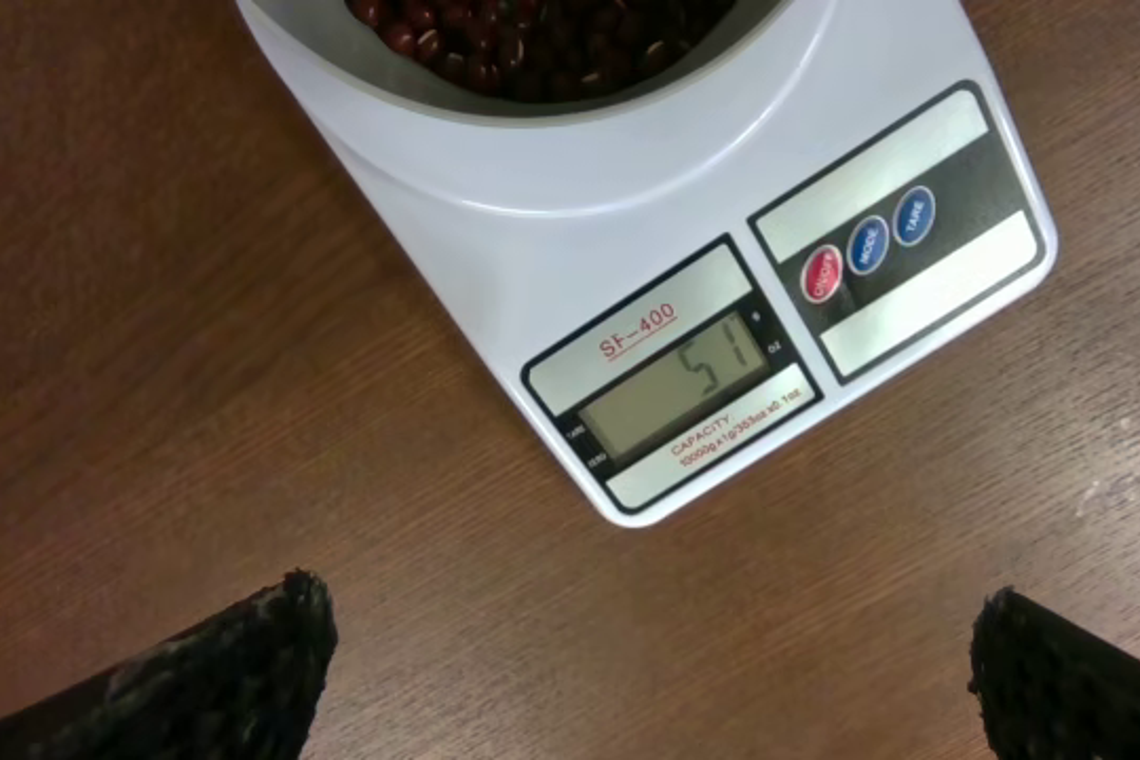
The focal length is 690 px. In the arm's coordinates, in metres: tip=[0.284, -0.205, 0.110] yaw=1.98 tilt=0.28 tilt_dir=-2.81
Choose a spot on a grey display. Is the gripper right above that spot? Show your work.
Grey display: pixel (697, 395)
Spot straight below the gripper: (655, 436)
Offset right in the picture ≈ 0.012 m
Offset up in the picture ≈ 0.011 m
Picture right, in the arm's axes = (cos(yaw), sin(yaw)) = (cos(1.98), sin(1.98)) = (-0.398, 0.917)
Picture up, in the arm's axes = (-sin(yaw), cos(yaw)) = (-0.917, -0.398)
Move = offset right · picture right + offset up · picture up = 0.012 · (-0.398, 0.917) + 0.011 · (-0.917, -0.398) = (-0.015, 0.007) m
Target = tip + move = (0.284, -0.205) + (-0.015, 0.007) = (0.269, -0.198) m
Length of the move = √((-0.015)² + 0.007²) = 0.017 m
Lined up (within 0.02 m)? 0.017 < 0.02, so yes
